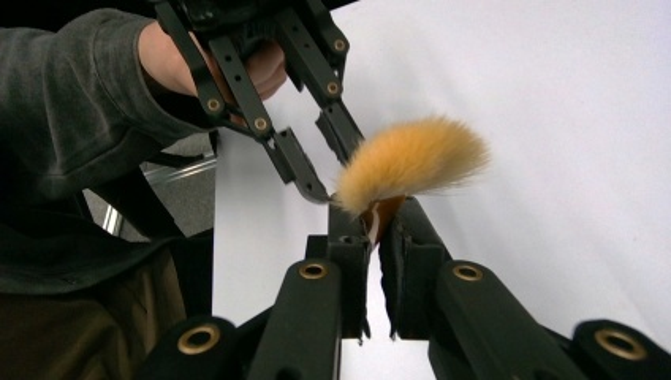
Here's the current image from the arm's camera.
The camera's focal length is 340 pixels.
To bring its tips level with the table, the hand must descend 0.142 m.
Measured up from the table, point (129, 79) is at 0.130 m.
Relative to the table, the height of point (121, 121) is 0.100 m.
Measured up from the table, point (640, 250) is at 0.000 m.
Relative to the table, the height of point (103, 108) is 0.114 m.
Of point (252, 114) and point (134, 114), point (134, 114) is lower.
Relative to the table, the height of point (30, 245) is 0.028 m.
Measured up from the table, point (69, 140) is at 0.099 m.
